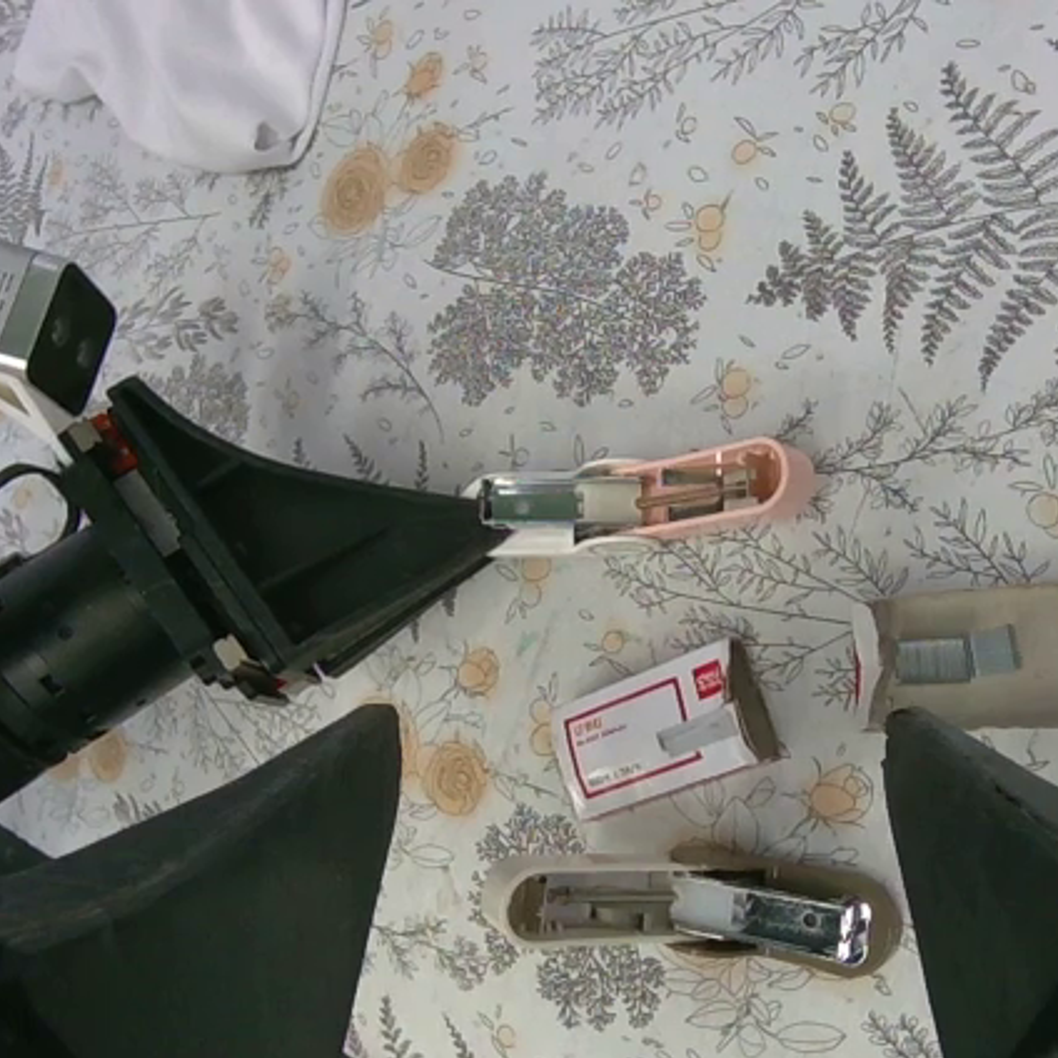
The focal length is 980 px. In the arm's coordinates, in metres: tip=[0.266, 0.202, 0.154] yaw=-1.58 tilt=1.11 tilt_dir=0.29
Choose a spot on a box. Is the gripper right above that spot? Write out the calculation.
Box: at (677, 724)
Going straight down, the gripper lands at: (913, 744)
Gap right in the picture ≈ -0.065 m
Gap up in the picture ≈ 0.006 m
Picture right, in the arm's axes = (cos(yaw), sin(yaw)) = (cos(-1.58), sin(-1.58)) = (-0.009, -1.000)
Picture up, in the arm's axes = (-sin(yaw), cos(yaw)) = (1.000, -0.009)
Move = gap right × picture right + gap up × picture up = -0.065 × (-0.009, -1.000) + 0.006 × (1.000, -0.009) = (0.007, 0.065) m
Goal = tip + move = (0.266, 0.202) + (0.007, 0.065) = (0.273, 0.267) m
Distance to move = √(0.007² + 0.065²) = 0.065 m
Lined up (within 0.02 m)? 0.065 ≥ 0.02, so no
